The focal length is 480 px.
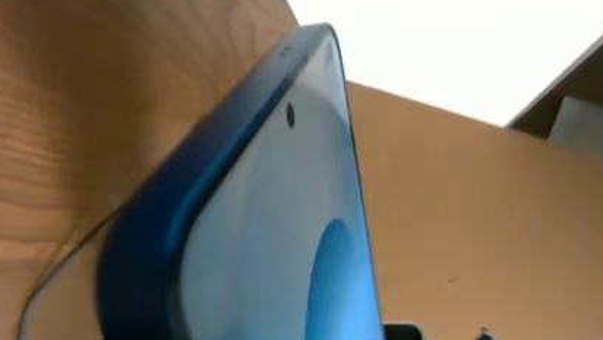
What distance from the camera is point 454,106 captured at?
0.84 m

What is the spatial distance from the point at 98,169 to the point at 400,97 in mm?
624

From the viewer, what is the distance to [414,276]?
2.774ft

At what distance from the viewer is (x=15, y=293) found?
34.1cm

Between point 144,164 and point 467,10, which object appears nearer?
point 144,164

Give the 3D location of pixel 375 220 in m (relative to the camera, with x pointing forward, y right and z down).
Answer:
(0.877, 0.137, 0.094)

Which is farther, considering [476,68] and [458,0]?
[476,68]

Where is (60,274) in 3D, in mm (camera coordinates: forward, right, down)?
(384, -196, 85)

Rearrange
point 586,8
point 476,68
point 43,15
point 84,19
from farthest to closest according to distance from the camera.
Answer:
point 476,68 → point 586,8 → point 84,19 → point 43,15

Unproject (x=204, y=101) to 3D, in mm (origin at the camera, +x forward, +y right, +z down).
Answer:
(528, -106, -74)

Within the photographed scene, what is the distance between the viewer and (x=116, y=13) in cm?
35.2

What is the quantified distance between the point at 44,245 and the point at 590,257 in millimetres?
796

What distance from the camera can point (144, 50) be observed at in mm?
397

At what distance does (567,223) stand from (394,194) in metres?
0.29

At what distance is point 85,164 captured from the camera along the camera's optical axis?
1.219 ft

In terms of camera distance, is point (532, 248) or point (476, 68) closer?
point (476, 68)

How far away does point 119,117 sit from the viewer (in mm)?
393

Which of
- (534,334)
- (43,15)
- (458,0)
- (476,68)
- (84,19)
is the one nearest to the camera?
(43,15)

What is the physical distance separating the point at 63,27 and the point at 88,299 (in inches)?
9.76

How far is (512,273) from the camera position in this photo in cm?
80.1

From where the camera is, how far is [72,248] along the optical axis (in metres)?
0.39

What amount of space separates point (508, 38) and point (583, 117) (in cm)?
36.0

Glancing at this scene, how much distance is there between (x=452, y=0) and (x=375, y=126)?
39.8 centimetres
